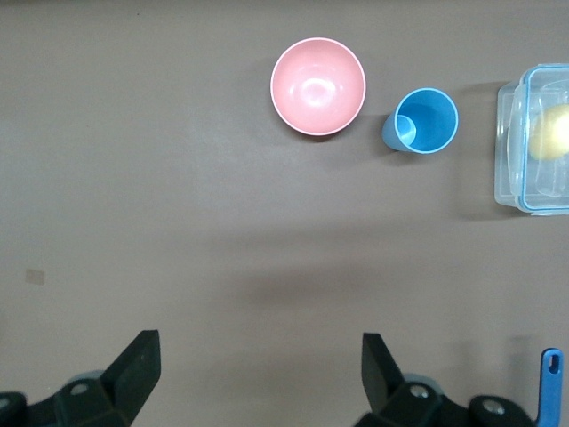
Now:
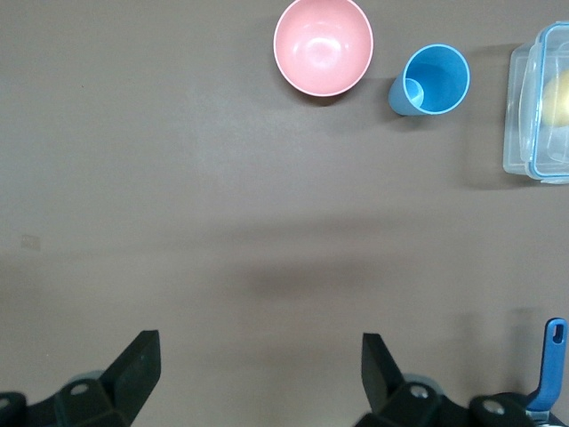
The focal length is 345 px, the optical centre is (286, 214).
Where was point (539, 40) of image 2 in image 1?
[523, 81]
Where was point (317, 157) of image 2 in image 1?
[314, 191]
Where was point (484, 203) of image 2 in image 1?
[478, 233]
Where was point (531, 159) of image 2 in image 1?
[520, 193]
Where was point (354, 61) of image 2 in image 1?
[348, 101]
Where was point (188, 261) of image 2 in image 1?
[189, 293]
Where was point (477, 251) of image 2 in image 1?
[472, 280]
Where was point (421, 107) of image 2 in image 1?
[413, 146]
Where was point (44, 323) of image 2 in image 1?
[46, 356]
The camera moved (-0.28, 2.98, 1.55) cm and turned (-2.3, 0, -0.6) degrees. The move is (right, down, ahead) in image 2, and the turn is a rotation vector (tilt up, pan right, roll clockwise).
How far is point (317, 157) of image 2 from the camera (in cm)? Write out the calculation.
Same point in image 1: (314, 191)
Lens distortion: small
With the camera's turn undone = (314, 191) rotated by (2.3, 0, 0.6) degrees = (314, 177)
Shift in y = 177 - 157 = 20 px
Pixels from centre = 177 - 214 = -37 px
Depth = (focal length · move down - pixels from centre · move ahead) / shift = (345 · 2.98 - (-37) · 1.55) / 20 = (1028.1 - (-57.35)) / 20 = 1085.45 / 20 = 54.3 cm
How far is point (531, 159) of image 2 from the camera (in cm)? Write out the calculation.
Same point in image 1: (520, 193)
Lens distortion: small
With the camera's turn undone = (520, 193) rotated by (2.3, 0, 0.6) degrees = (521, 182)
Shift in y = 182 - 159 = 23 px
Pixels from centre = 182 - 214 = -32 px
Depth = (focal length · move down - pixels from centre · move ahead) / shift = (345 · 2.98 - (-32) · 1.55) / 23 = (1028.1 - (-49.6)) / 23 = 1077.7 / 23 = 46.9 cm
